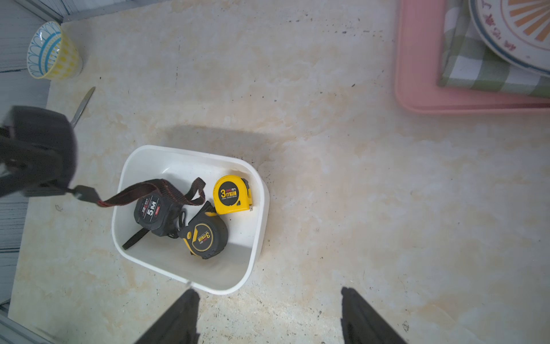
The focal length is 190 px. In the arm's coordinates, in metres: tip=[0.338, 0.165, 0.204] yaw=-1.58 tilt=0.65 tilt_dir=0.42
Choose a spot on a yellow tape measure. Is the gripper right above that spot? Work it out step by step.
Yellow tape measure: pixel (232, 189)
Spot straight below the gripper: (312, 237)
Error right in the picture ≈ -0.111 m
Error up in the picture ≈ 0.063 m
Picture right, in the arm's axes = (cos(yaw), sin(yaw)) = (cos(-1.58), sin(-1.58)) = (-0.009, -1.000)
Picture up, in the arm's axes = (-sin(yaw), cos(yaw)) = (1.000, -0.009)
Move = error right × picture right + error up × picture up = -0.111 × (-0.009, -1.000) + 0.063 × (1.000, -0.009) = (0.064, 0.110) m
Target = tip + move = (0.338, 0.165) + (0.064, 0.110) = (0.402, 0.275) m
Distance to move = √(0.064² + 0.110²) = 0.127 m
Lined up (within 0.02 m)? 0.127 ≥ 0.02, so no
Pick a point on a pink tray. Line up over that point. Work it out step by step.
Pink tray: pixel (419, 93)
Spot straight below the gripper: (312, 237)
Error right in the picture ≈ 0.139 m
Error up in the picture ≈ 0.175 m
Picture right, in the arm's axes = (cos(yaw), sin(yaw)) = (cos(-1.58), sin(-1.58)) = (-0.009, -1.000)
Picture up, in the arm's axes = (-sin(yaw), cos(yaw)) = (1.000, -0.009)
Move = error right × picture right + error up × picture up = 0.139 × (-0.009, -1.000) + 0.175 × (1.000, -0.009) = (0.174, -0.141) m
Target = tip + move = (0.338, 0.165) + (0.174, -0.141) = (0.512, 0.024) m
Distance to move = √(0.174² + (-0.141)²) = 0.224 m
Lined up before the move (within 0.02 m)? 0.224 ≥ 0.02, so no
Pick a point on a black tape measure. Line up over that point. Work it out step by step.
Black tape measure: pixel (205, 234)
Spot straight below the gripper: (312, 237)
Error right in the picture ≈ -0.152 m
Error up in the picture ≈ 0.002 m
Picture right, in the arm's axes = (cos(yaw), sin(yaw)) = (cos(-1.58), sin(-1.58)) = (-0.009, -1.000)
Picture up, in the arm's axes = (-sin(yaw), cos(yaw)) = (1.000, -0.009)
Move = error right × picture right + error up × picture up = -0.152 × (-0.009, -1.000) + 0.002 × (1.000, -0.009) = (0.003, 0.152) m
Target = tip + move = (0.338, 0.165) + (0.003, 0.152) = (0.341, 0.317) m
Distance to move = √(0.003² + 0.152²) = 0.152 m
Lined up before the move (within 0.02 m)? 0.152 ≥ 0.02, so no
